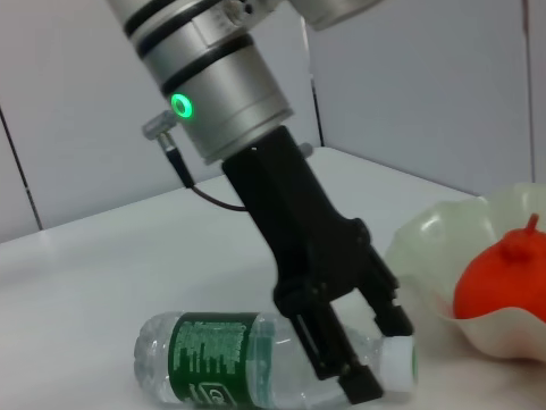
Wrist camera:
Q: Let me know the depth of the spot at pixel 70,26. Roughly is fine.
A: 82 cm.
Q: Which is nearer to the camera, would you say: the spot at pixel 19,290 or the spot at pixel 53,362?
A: The spot at pixel 53,362.
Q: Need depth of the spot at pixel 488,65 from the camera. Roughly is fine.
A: 64 cm.
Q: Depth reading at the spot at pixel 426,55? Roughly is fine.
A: 71 cm.
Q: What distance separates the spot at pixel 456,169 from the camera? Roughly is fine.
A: 72 cm.
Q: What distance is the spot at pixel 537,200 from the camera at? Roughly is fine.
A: 55 cm.
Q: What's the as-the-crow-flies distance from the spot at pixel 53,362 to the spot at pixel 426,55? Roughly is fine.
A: 46 cm.
